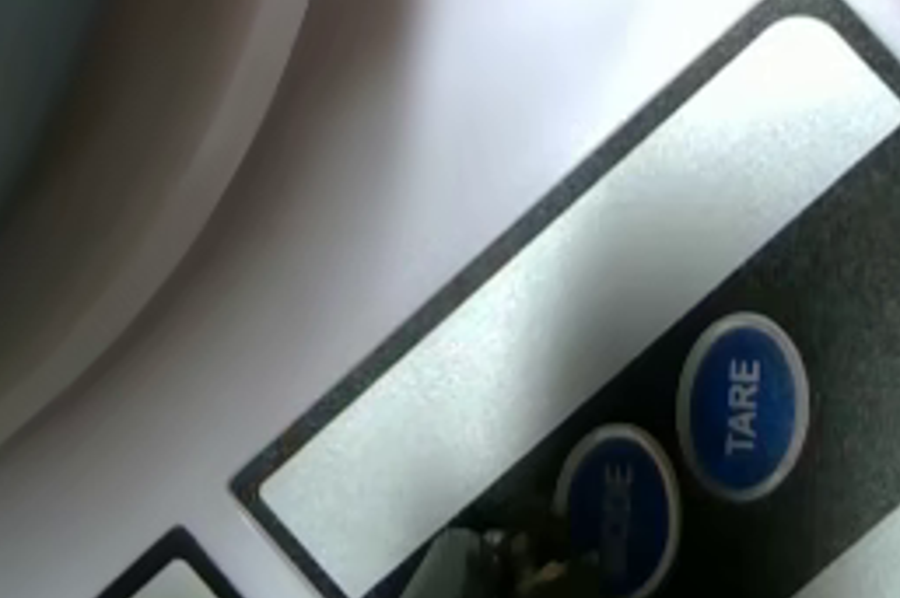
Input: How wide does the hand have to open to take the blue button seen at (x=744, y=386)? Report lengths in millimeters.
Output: 11 millimeters
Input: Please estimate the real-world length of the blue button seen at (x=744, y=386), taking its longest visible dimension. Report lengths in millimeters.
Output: 15 millimeters
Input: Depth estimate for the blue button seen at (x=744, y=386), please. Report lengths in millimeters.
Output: 96 millimeters
